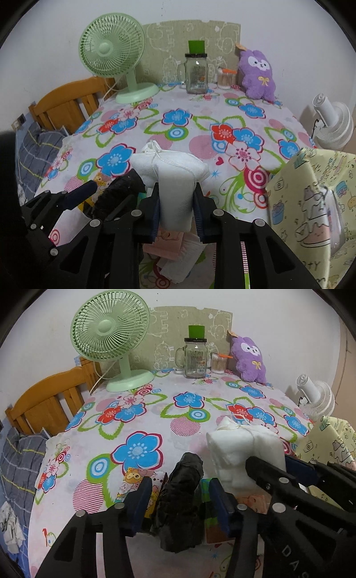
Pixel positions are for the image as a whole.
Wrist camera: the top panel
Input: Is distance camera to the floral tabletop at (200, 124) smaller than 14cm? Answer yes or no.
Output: no
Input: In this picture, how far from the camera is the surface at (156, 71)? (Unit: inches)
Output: approximately 19.7in
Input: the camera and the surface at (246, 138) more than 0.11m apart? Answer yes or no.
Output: yes
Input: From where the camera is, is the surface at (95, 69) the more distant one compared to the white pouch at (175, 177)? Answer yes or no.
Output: yes
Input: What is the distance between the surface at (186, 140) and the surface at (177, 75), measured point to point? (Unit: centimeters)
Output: approximately 38.6cm
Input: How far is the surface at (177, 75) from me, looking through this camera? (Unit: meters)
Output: approximately 0.508m
